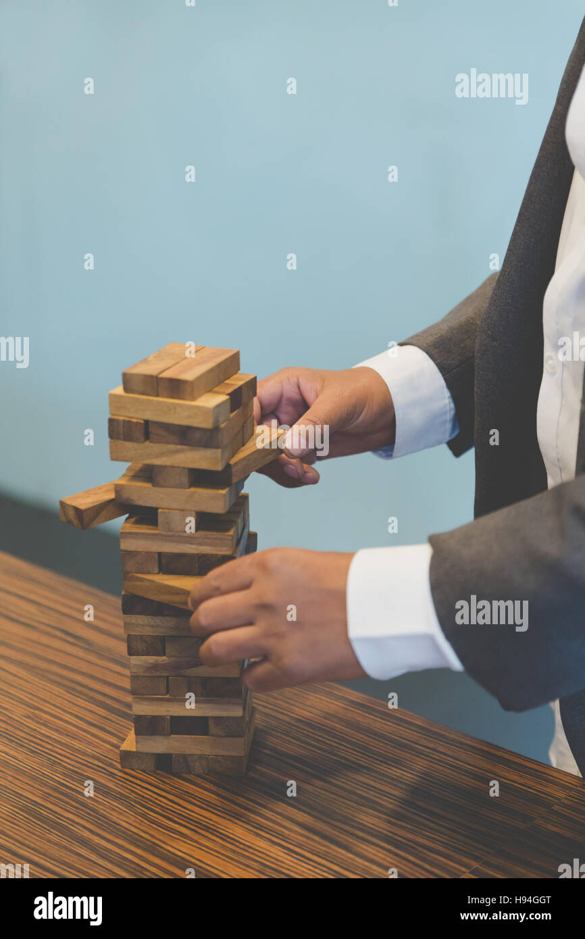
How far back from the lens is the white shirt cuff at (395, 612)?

80.7 centimetres

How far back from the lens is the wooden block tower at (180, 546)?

91.1 centimetres

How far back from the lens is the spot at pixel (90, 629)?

114.0 centimetres

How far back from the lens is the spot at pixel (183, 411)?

86.9 centimetres

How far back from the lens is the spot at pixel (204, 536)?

90.6 centimetres

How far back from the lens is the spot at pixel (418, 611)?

80.8 centimetres

